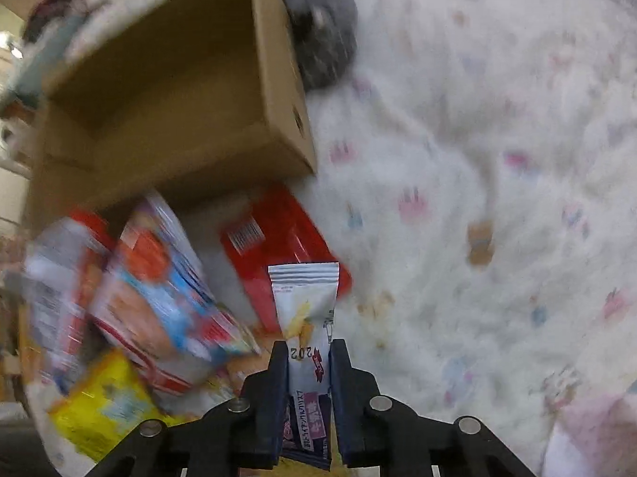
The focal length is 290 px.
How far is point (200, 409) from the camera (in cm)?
18.5
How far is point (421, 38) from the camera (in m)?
0.194
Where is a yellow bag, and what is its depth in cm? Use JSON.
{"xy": [109, 401], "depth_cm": 13.5}
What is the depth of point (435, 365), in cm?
14.8
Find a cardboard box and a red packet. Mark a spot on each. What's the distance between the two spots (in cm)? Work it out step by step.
Cardboard box: pixel (188, 105), depth ~ 24.6 cm
Red packet: pixel (277, 233), depth ~ 20.3 cm
Difference across the image ~ 17.9 cm
Depth difference = 24.6 - 20.3 = 4.3 cm
Total distance = sqrt(difference across the image**2 + depth difference**2) = sqrt(17.9**2 + 4.3**2) = 18.4 cm
